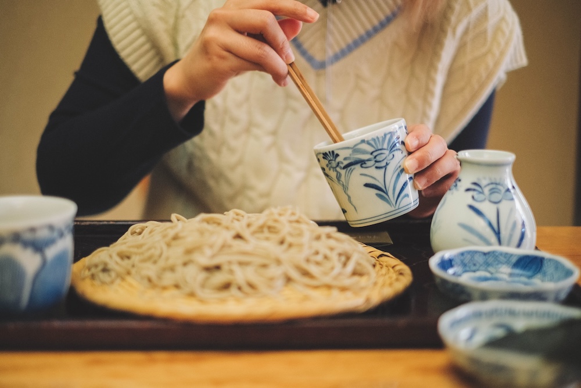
Estimate depth: the black long-sleeve top. I need it in millimeters.
679

Please verify whether the lens is less than 740 millimetres from the blue and white porcelain cup located at (369, 173).
Yes

Distance from camera: which is greater, the wooden chopstick located at (314, 103) or the spot at (105, 275)?
wooden chopstick located at (314, 103)

Depth of the porcelain sake bottle from the viewer? I need it in millimeters.
508

Figure out the depth difference between the spot at (108, 73) and the closer spot at (43, 306)
I need it in millimeters.
317

If I drew a straight line from the porcelain sake bottle located at (483, 205) to the wooden chopstick located at (314, 103), how long would it be? I need it in millimeters.
163

In this picture, how far from the camera is the spot at (213, 167)? I need it in millimeters.
806

